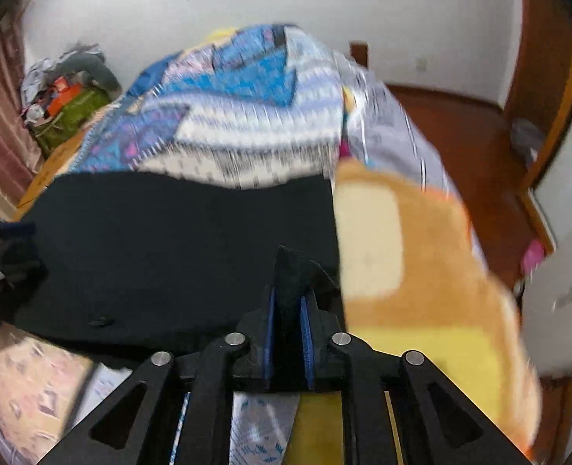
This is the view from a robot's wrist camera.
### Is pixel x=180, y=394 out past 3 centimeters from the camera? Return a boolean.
True

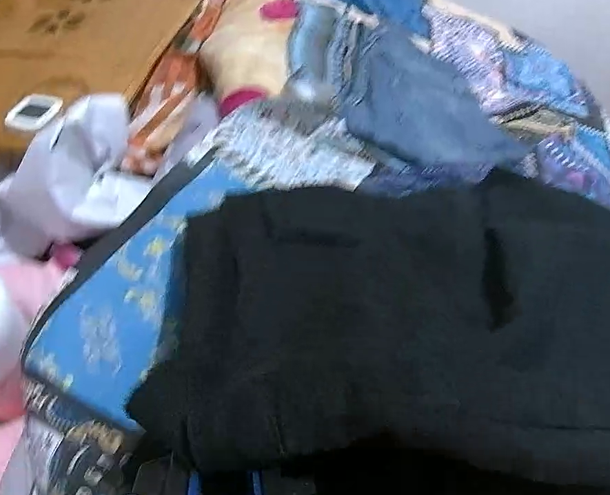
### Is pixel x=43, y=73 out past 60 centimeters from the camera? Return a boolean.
False

